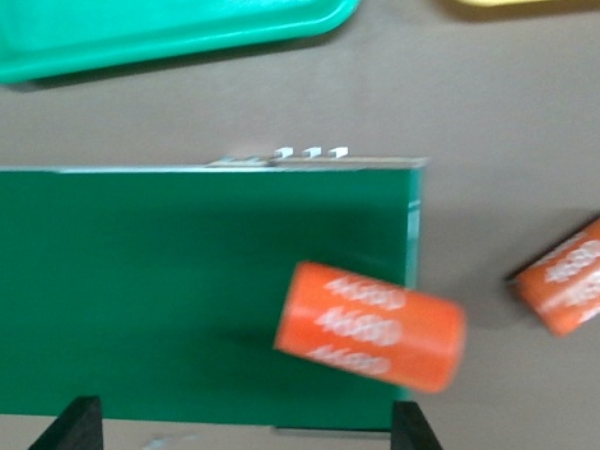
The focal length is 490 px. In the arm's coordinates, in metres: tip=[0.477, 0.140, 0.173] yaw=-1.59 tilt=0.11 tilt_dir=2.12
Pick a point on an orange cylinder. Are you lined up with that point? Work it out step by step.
Orange cylinder: at (347, 320)
Where the gripper would land: (280, 305)
Gap right in the picture ≈ 0.034 m
Gap up in the picture ≈ 0.016 m (measured in the arm's xy plane; from this camera angle, the point appears below the landing spot)
Picture right, in the arm's axes = (cos(yaw), sin(yaw)) = (cos(-1.59), sin(-1.59)) = (-0.019, -1.000)
Picture up, in the arm's axes = (-sin(yaw), cos(yaw)) = (1.000, -0.019)
Move = gap right × picture right + gap up × picture up = 0.034 × (-0.019, -1.000) + 0.016 × (1.000, -0.019) = (0.015, -0.034) m
Target = tip + move = (0.477, 0.140) + (0.015, -0.034) = (0.492, 0.106) m
Length of the move = √(0.015² + (-0.034)²) = 0.037 m
Lined up (within 0.02 m)? 0.037 ≥ 0.02, so no
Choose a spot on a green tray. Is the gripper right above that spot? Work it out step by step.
Green tray: at (38, 4)
Where the gripper would land: (280, 305)
Gap right in the picture ≈ -0.160 m
Gap up in the picture ≈ 0.180 m
Picture right, in the arm's axes = (cos(yaw), sin(yaw)) = (cos(-1.59), sin(-1.59)) = (-0.019, -1.000)
Picture up, in the arm's axes = (-sin(yaw), cos(yaw)) = (1.000, -0.019)
Move = gap right × picture right + gap up × picture up = -0.160 × (-0.019, -1.000) + 0.180 × (1.000, -0.019) = (0.183, 0.157) m
Target = tip + move = (0.477, 0.140) + (0.183, 0.157) = (0.660, 0.297) m
Length of the move = √(0.183² + 0.157²) = 0.241 m
Lined up (within 0.02 m)? 0.241 ≥ 0.02, so no
